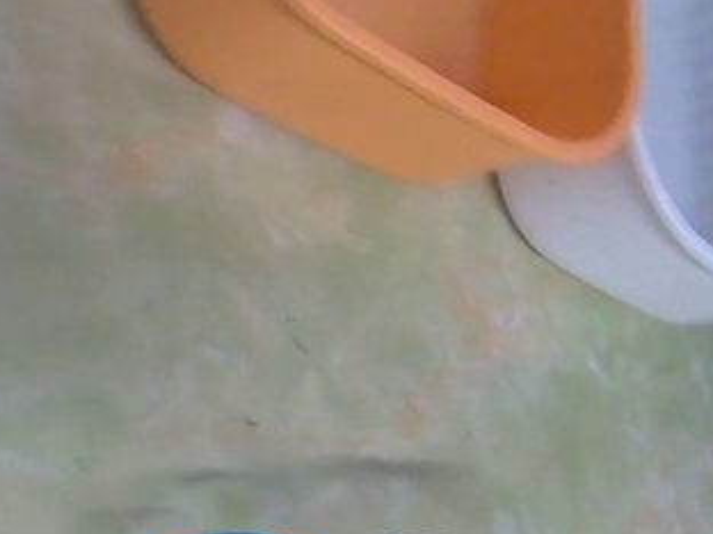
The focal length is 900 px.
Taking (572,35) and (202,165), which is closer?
(202,165)

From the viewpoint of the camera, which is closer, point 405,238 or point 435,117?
point 435,117

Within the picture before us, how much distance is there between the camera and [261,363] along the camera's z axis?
0.256m

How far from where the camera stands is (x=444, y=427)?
30.4 cm

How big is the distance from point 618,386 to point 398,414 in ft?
0.417

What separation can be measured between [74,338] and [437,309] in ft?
0.451

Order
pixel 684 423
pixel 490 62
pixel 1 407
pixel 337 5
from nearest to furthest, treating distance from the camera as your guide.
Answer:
pixel 1 407, pixel 337 5, pixel 490 62, pixel 684 423

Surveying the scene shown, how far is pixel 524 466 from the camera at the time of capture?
0.328 m

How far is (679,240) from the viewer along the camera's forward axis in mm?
306

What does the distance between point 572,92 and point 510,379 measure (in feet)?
0.336

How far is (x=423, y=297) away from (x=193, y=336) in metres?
0.096

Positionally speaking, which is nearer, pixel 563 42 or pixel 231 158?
pixel 231 158

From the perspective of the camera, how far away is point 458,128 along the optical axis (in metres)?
0.251

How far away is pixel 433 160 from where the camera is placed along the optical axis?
0.279 meters

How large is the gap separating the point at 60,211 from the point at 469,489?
165 millimetres

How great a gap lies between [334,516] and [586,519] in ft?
0.405

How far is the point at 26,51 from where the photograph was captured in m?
0.225

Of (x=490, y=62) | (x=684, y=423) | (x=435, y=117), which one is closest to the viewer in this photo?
(x=435, y=117)

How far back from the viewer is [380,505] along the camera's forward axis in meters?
0.277

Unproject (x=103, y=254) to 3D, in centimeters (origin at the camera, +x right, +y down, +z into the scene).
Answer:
(-6.6, -0.3, 22.9)

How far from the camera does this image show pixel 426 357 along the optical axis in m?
0.305

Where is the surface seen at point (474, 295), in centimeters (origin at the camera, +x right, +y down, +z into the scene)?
(4.1, 1.0, 32.9)

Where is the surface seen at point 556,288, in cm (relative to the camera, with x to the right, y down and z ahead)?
(7.7, 0.8, 36.6)
